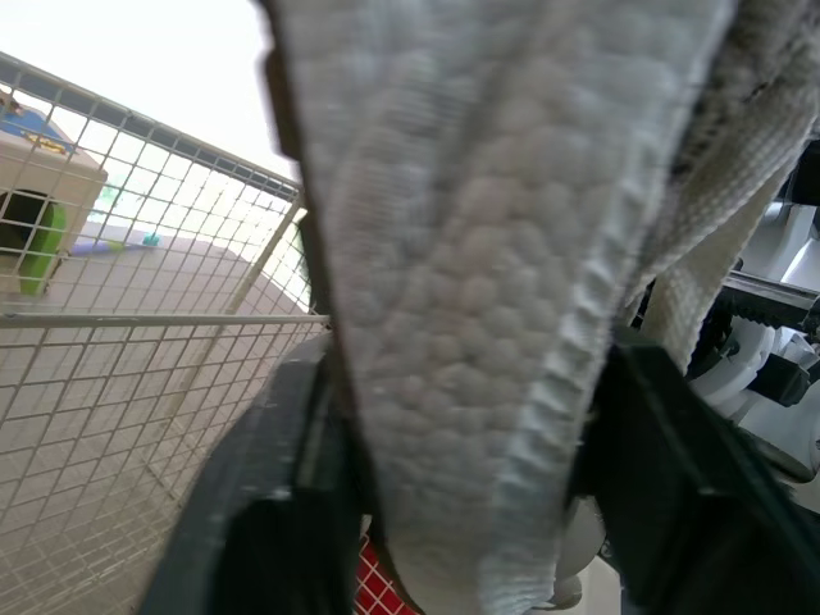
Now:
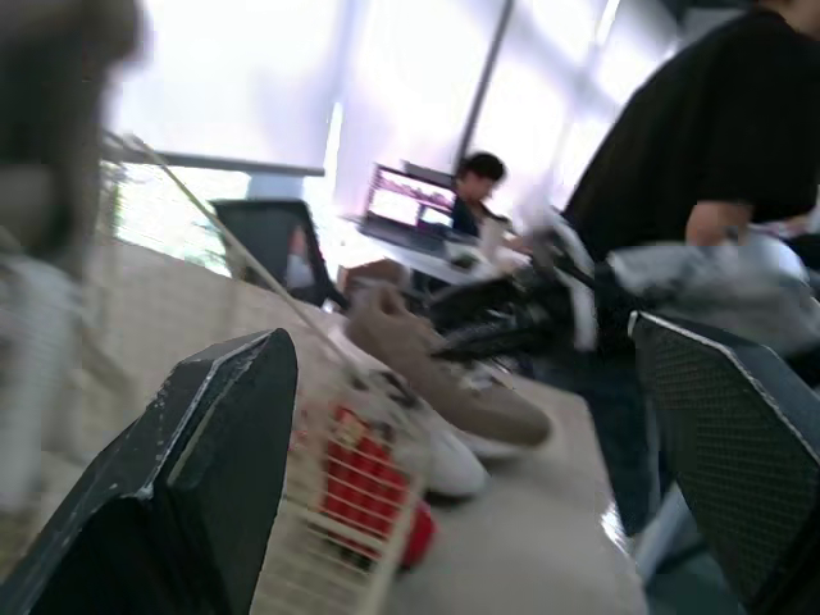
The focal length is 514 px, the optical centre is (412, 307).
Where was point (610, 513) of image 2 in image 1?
out of view
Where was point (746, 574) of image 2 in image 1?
on the gripper
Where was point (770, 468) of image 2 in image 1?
on the gripper
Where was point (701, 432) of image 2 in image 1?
on the gripper
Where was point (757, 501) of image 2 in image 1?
on the gripper
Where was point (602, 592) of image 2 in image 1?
out of view
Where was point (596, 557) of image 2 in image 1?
out of view
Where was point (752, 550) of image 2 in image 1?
on the gripper
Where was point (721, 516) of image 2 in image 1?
on the gripper
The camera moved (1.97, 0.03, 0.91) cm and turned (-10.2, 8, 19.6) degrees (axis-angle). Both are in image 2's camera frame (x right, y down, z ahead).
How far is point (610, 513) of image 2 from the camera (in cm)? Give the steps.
In image 1: out of view, so can't triangulate
Depth ≈ 47.8 cm
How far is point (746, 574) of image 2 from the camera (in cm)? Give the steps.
In image 1: it moves with the camera, so can't triangulate
Depth ≈ 6.9 cm
